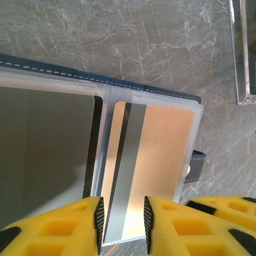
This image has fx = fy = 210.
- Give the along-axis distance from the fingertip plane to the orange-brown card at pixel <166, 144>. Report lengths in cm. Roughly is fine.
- 4 centimetres
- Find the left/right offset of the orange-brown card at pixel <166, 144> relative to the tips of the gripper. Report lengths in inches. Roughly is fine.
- right: 1 inch
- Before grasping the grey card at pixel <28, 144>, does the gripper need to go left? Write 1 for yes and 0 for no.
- 1
